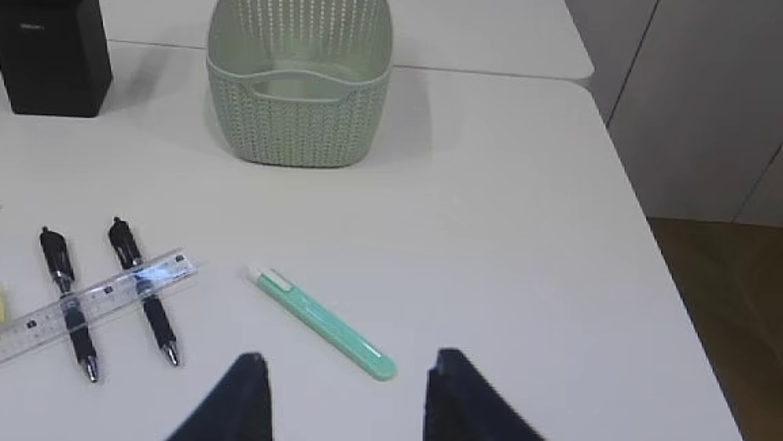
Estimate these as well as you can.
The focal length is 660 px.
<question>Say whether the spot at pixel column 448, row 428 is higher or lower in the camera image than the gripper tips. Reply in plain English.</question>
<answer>In the camera image, the spot at pixel column 448, row 428 appears lower than the gripper tips.</answer>
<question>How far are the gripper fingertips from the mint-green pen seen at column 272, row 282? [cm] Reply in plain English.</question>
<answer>Looks like 34.7 centimeters.</answer>
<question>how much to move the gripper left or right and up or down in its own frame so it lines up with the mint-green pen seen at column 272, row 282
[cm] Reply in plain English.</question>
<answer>Shift 4.5 centimeters to the left and 15.2 centimeters down.</answer>
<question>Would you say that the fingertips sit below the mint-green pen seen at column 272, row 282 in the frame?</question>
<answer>Yes.</answer>
